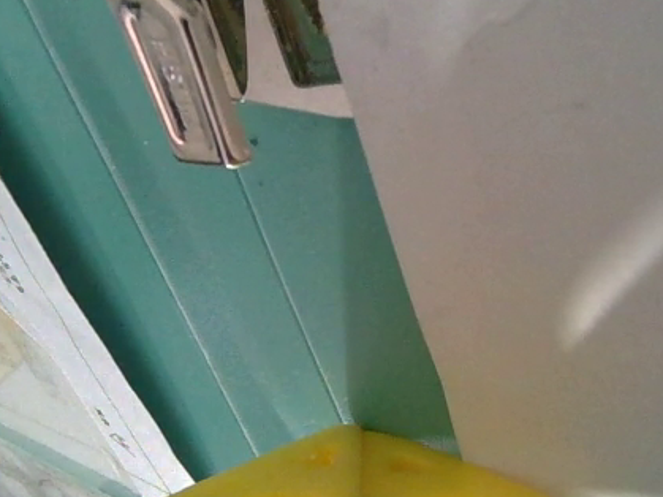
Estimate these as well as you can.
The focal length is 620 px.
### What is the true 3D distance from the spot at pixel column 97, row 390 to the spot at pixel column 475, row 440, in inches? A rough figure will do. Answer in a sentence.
distance from the spot at pixel column 97, row 390 to the spot at pixel column 475, row 440 is roughly 3in

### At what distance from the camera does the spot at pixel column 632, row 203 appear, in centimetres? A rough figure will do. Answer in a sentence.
The spot at pixel column 632, row 203 lies at roughly 4cm from the camera.

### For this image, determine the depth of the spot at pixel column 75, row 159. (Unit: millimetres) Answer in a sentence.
Seen from the camera, the spot at pixel column 75, row 159 lies at a depth of 92mm.

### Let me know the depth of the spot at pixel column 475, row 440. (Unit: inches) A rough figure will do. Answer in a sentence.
The spot at pixel column 475, row 440 appears at a camera distance of 3in.

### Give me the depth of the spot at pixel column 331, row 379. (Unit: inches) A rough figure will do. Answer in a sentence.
The spot at pixel column 331, row 379 has a depth from the camera of 4in.

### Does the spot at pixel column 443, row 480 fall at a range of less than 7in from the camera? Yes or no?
yes

